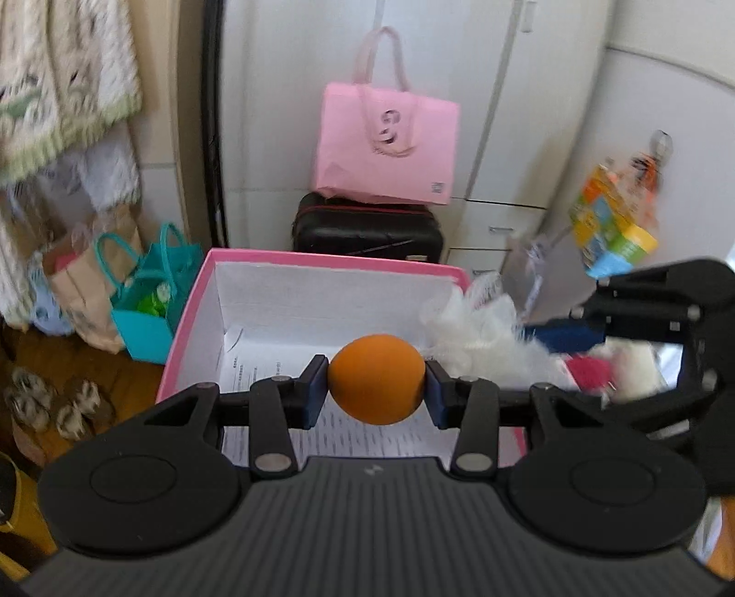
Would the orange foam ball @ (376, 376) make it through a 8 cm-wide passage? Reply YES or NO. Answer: YES
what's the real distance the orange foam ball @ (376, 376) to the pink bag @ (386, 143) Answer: 69.1 cm
